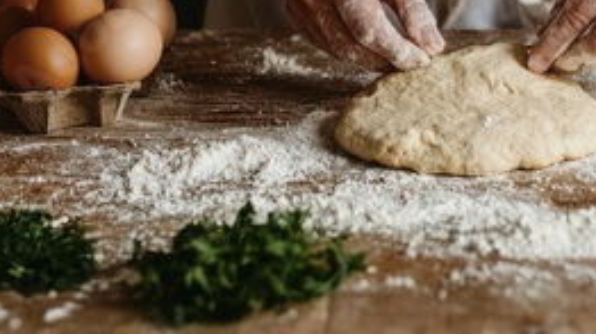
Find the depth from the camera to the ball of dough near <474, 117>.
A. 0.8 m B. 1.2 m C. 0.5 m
B. 1.2 m
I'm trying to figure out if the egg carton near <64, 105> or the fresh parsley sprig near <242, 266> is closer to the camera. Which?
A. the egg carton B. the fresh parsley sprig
B. the fresh parsley sprig
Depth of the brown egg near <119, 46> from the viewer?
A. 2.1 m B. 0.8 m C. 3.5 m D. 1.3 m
D. 1.3 m
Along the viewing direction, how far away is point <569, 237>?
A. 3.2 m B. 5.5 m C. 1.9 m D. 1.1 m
D. 1.1 m
